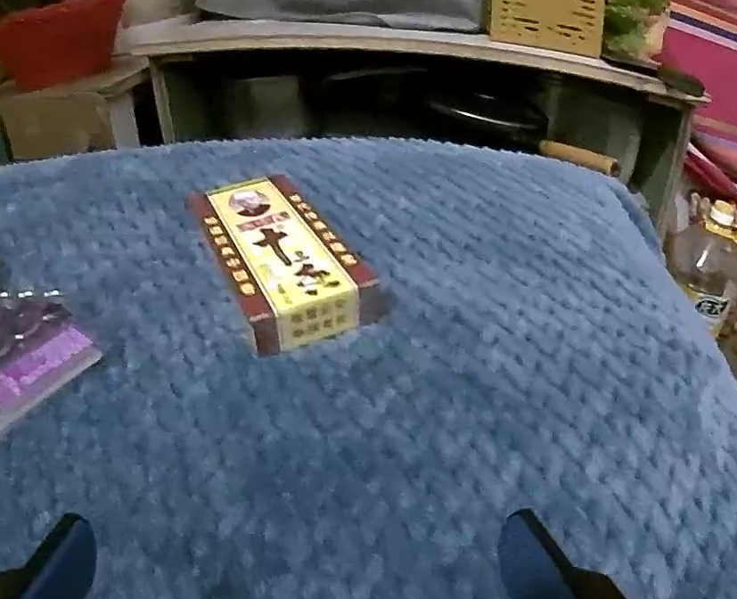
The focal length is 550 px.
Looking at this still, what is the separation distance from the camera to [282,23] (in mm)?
769

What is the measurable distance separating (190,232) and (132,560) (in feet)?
0.661

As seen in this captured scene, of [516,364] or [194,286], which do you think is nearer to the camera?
[516,364]

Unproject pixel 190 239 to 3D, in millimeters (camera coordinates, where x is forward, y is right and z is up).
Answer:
(297, -99, 35)

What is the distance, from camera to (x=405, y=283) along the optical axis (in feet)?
0.868

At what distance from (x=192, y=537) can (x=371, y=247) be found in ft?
0.582

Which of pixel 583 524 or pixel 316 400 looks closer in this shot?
pixel 583 524

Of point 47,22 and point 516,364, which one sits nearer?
point 516,364

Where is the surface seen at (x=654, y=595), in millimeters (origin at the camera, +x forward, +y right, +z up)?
(135, 93, -87)

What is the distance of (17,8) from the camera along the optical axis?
780 mm

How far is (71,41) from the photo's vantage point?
640 mm

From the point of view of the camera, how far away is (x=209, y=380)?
0.212m

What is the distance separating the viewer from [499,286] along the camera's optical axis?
0.262 m

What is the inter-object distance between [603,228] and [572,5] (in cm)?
47.2

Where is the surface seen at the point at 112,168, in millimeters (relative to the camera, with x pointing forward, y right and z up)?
(359, -181, 100)

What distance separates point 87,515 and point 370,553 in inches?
3.74

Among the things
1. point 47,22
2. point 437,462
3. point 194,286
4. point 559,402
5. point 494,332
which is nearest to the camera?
point 437,462

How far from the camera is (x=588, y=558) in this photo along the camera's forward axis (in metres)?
0.147

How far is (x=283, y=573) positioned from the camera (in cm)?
14.5

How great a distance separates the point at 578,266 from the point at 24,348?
0.278 meters

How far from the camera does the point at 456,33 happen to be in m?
0.700

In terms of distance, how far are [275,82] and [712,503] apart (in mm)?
781

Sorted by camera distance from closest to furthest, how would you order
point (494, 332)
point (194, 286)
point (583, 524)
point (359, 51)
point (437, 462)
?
1. point (583, 524)
2. point (437, 462)
3. point (494, 332)
4. point (194, 286)
5. point (359, 51)
